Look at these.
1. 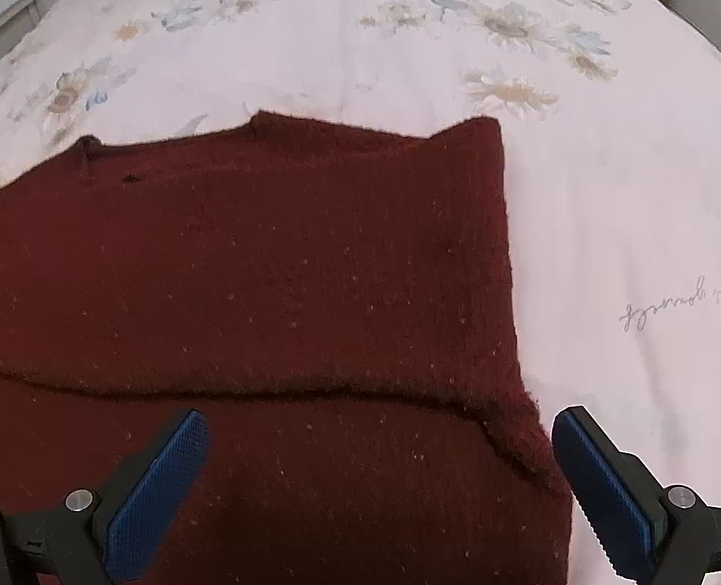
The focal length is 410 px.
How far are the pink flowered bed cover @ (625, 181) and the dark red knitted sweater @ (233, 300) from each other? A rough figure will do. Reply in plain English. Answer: The 3D distance between the pink flowered bed cover @ (625, 181) and the dark red knitted sweater @ (233, 300) comes to 28 centimetres.
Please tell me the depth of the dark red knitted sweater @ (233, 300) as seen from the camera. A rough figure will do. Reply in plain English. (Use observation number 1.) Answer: The z-distance from the camera to the dark red knitted sweater @ (233, 300) is 21 centimetres.
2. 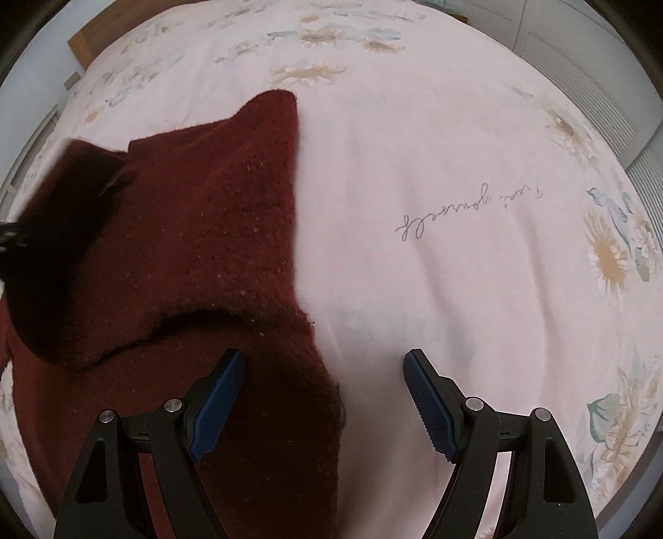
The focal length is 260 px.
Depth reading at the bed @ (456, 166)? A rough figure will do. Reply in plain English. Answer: The bed @ (456, 166) has a depth from the camera of 15 centimetres.
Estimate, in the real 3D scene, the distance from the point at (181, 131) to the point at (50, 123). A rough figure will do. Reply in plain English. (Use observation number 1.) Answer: Taking depth into account, the point at (181, 131) and the point at (50, 123) are 25 centimetres apart.
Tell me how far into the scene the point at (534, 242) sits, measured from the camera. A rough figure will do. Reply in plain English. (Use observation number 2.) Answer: Relative to the camera, the point at (534, 242) sits at a depth of 13 centimetres.
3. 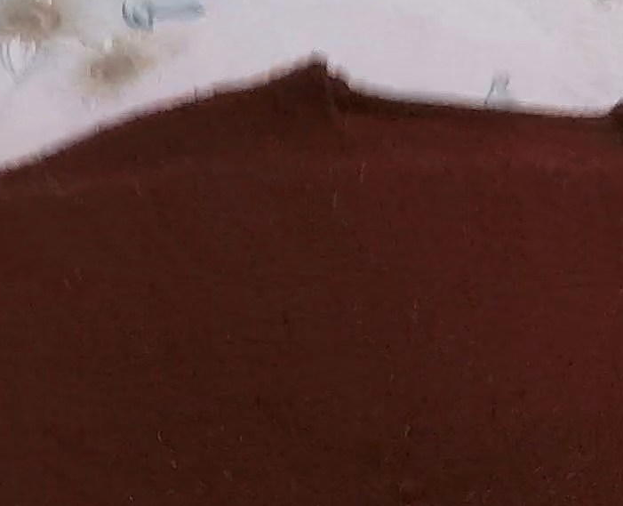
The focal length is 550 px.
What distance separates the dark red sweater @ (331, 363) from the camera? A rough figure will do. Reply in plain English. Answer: Looking through the camera, the dark red sweater @ (331, 363) is about 14 centimetres away.
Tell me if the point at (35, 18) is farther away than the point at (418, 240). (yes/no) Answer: yes
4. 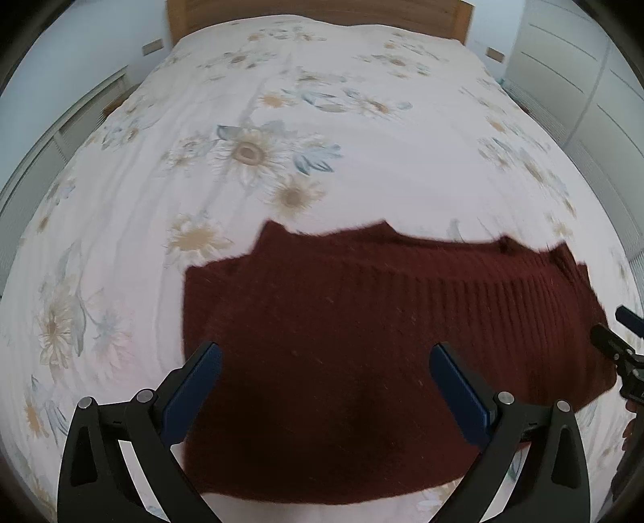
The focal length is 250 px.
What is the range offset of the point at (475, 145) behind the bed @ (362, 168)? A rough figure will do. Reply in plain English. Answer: The depth of the point at (475, 145) minus the depth of the bed @ (362, 168) comes out to 7 centimetres.
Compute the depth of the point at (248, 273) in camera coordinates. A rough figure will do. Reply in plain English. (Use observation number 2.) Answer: As far as I can tell, the point at (248, 273) is 13 centimetres from the camera.
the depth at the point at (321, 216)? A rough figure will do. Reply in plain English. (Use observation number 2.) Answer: The camera depth at the point at (321, 216) is 15 centimetres.
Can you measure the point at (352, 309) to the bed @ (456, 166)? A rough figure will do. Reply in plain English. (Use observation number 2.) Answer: The estimated distance from the bed @ (456, 166) to the point at (352, 309) is 13 centimetres.
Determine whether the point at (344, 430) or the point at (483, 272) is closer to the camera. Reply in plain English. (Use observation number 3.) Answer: Between the point at (344, 430) and the point at (483, 272), the one more in the foreground is the point at (344, 430).
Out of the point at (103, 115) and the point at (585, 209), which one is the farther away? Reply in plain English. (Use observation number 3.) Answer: Of the two, the point at (103, 115) and the point at (585, 209), the farther is the point at (103, 115).
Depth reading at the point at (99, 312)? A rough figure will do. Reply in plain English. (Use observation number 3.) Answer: The photo places the point at (99, 312) at a depth of 14 centimetres.
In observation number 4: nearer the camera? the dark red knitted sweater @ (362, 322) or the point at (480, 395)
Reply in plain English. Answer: Looking at the dark red knitted sweater @ (362, 322) and the point at (480, 395), the camera sits closer to the point at (480, 395).
